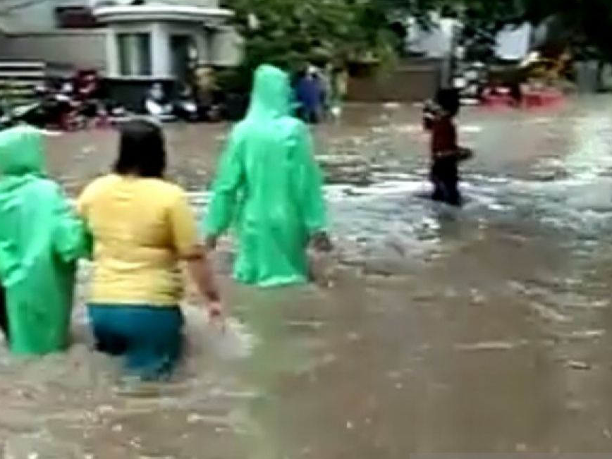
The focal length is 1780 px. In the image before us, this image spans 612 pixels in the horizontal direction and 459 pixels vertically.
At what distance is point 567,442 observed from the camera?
22.7 feet

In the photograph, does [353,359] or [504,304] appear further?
[504,304]

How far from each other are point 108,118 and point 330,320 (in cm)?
2613

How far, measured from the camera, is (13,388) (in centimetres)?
796

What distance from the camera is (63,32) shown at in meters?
43.3

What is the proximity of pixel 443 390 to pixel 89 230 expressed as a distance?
5.73 ft

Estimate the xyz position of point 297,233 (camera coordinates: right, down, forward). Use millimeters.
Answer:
(-50, 22, 10860)

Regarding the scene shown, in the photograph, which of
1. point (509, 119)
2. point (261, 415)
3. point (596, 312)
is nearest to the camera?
point (261, 415)

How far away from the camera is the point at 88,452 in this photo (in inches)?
272

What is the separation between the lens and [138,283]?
772 centimetres

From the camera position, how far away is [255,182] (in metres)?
10.7

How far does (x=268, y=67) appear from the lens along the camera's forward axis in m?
11.2

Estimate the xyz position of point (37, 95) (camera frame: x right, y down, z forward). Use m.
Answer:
(-5.46, -2.72, 36.04)

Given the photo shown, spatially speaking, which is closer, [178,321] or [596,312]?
[178,321]

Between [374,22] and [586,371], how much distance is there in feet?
25.9

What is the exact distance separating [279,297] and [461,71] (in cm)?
4074

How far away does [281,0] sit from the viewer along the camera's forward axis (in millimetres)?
36387

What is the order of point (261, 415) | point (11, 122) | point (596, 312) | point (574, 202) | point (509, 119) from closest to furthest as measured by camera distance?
point (261, 415) < point (596, 312) < point (574, 202) < point (11, 122) < point (509, 119)

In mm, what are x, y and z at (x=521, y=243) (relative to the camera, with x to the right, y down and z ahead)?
(1721, 113, 14237)

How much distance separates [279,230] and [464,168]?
40.4 ft

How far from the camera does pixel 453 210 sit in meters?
16.9

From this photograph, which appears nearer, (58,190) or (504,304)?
(58,190)

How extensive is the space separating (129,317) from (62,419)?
57 cm
